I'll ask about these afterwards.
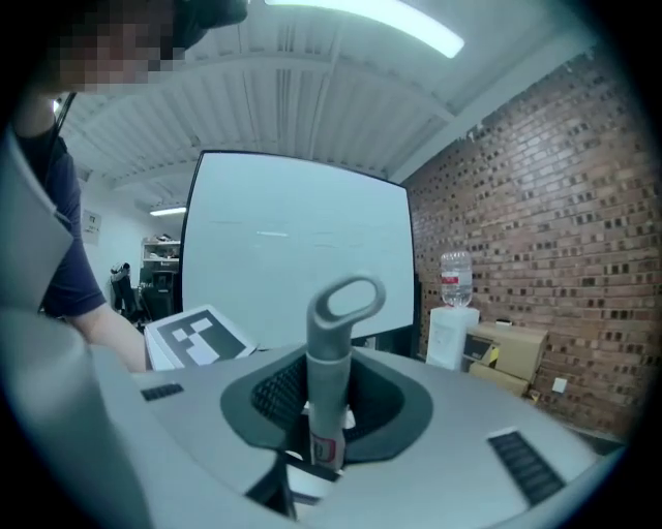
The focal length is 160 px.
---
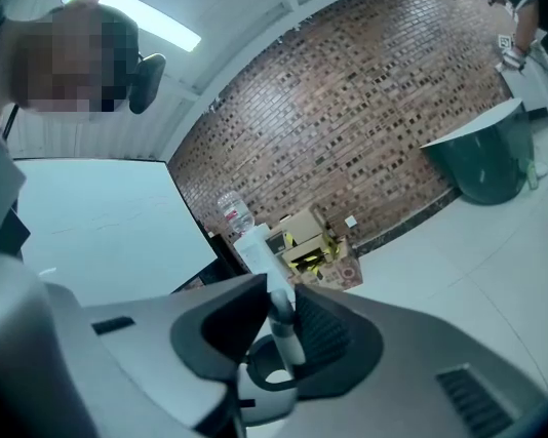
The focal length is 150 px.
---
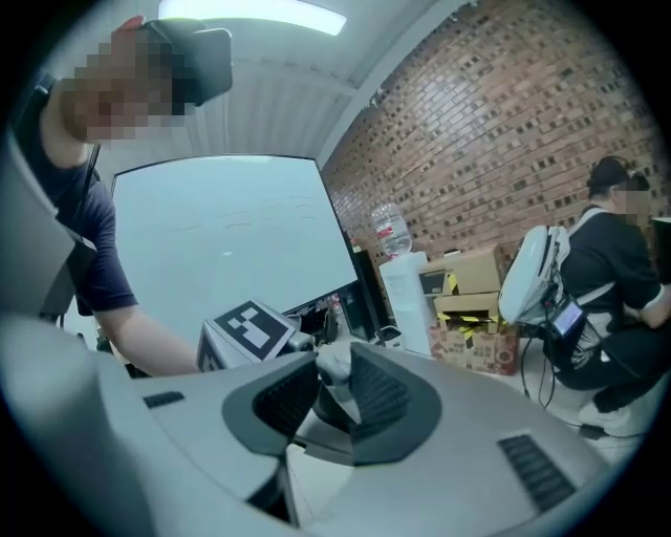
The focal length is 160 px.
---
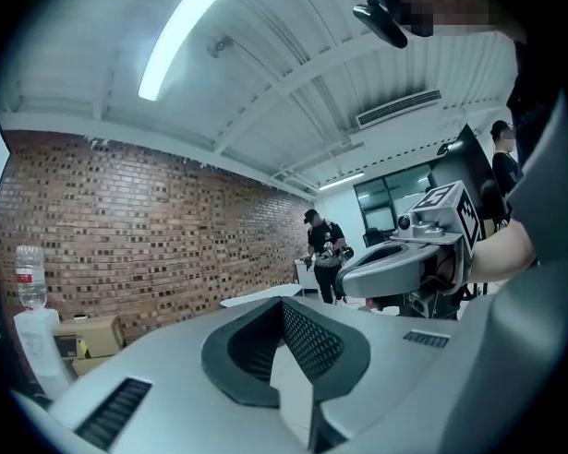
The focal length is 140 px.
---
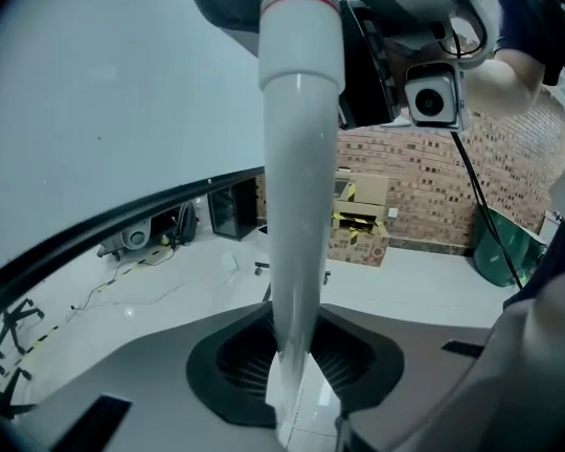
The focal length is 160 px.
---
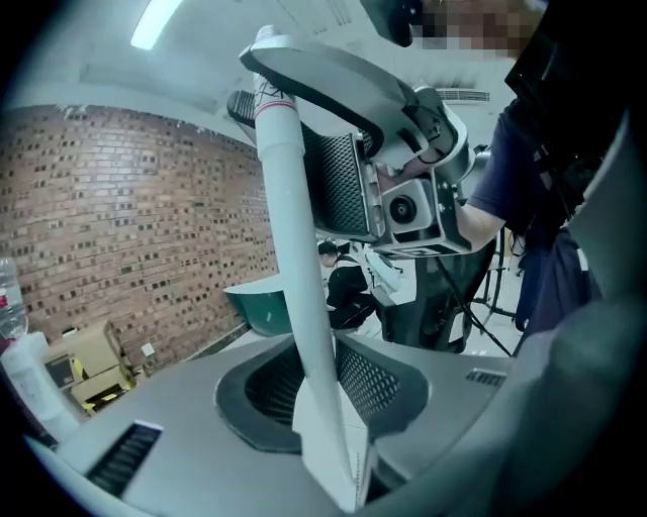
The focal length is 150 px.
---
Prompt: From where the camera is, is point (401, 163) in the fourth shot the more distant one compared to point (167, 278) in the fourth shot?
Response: Yep

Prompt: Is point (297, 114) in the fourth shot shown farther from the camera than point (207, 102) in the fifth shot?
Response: Yep

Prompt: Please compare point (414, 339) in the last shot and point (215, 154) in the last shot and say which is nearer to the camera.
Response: Point (414, 339) in the last shot

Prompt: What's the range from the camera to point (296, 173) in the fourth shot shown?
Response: 9.8 ft

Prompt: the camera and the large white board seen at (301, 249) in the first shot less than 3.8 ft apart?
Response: Yep

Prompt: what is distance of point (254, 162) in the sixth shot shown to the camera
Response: 6.4 ft

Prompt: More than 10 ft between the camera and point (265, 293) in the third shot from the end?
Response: Nope

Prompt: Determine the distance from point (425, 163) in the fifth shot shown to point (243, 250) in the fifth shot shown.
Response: 6.3 ft

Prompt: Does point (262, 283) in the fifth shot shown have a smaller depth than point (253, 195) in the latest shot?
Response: Yep

